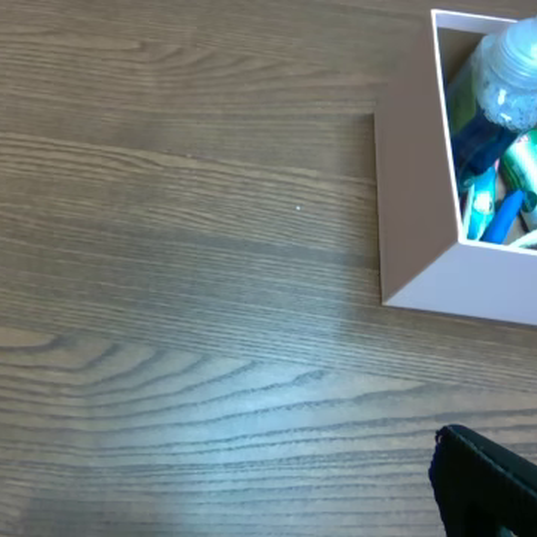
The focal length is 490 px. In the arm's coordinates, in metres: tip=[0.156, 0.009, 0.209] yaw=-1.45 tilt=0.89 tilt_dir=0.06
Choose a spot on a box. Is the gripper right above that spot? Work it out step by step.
Box: pixel (451, 275)
Spot straight below the gripper: (166, 474)
Offset right in the picture: about 0.166 m
Offset up in the picture: about 0.111 m
Picture right, in the arm's axes = (cos(yaw), sin(yaw)) = (cos(-1.45), sin(-1.45)) = (0.121, -0.993)
Picture up, in the arm's axes = (-sin(yaw), cos(yaw)) = (0.993, 0.121)
Move = offset right * picture right + offset up * picture up = 0.166 * (0.121, -0.993) + 0.111 * (0.993, 0.121) = (0.130, -0.151) m
New position = tip + move = (0.156, 0.009) + (0.130, -0.151) = (0.286, -0.142) m
Distance to move = sqrt(0.130^2 + (-0.151)^2) = 0.199 m
Lined up (within 0.02 m)? 0.199 >= 0.02, so no
